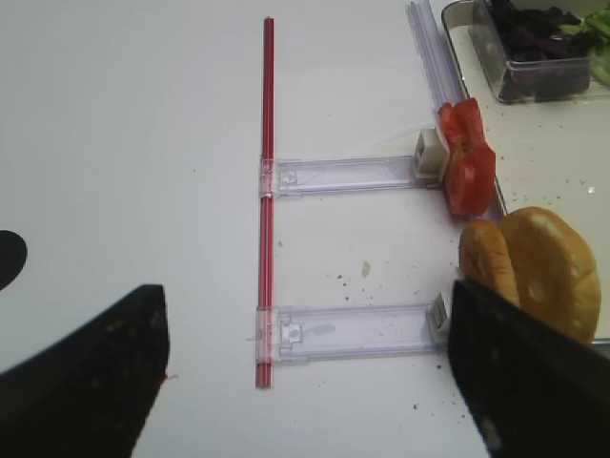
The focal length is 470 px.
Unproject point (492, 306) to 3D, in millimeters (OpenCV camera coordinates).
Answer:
(39, 21, 99)

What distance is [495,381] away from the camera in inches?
3.80

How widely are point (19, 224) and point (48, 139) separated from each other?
0.094 metres

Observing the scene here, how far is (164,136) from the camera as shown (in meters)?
0.443

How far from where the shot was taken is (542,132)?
42.2cm

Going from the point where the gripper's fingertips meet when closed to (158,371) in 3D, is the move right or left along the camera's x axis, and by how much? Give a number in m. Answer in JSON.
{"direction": "left", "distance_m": 0.037}

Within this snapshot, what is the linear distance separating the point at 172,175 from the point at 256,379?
197 mm

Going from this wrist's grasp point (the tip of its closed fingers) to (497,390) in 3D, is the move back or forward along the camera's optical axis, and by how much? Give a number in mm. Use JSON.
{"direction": "back", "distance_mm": 25}

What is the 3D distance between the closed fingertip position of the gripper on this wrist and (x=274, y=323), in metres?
0.226

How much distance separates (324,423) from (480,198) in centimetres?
18.8

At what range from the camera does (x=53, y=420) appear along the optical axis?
0.070 meters

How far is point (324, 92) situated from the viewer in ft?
1.530

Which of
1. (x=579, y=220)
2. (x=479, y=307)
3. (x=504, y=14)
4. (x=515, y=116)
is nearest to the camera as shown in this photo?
(x=479, y=307)

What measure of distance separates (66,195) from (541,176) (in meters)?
0.408

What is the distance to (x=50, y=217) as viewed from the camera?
1.312 ft

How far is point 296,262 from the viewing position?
364 mm

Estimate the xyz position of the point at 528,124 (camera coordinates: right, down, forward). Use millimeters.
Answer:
(202, -75, 427)

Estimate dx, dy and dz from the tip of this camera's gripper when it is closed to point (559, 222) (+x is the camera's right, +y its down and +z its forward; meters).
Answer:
(0.143, -0.019, 0.147)

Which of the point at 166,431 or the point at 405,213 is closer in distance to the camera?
the point at 166,431

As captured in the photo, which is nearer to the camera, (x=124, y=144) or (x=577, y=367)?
(x=577, y=367)

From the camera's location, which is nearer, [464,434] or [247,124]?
[464,434]

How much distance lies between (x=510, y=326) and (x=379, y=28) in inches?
18.94

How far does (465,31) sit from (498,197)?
22.4 centimetres

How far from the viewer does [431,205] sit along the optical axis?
1.271 feet

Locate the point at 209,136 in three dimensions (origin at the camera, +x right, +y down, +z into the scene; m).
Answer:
(-0.091, -0.066, 0.440)

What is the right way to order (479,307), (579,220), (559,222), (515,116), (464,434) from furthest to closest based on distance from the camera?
(515,116) > (579,220) > (464,434) > (559,222) > (479,307)

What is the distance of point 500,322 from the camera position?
0.093 m
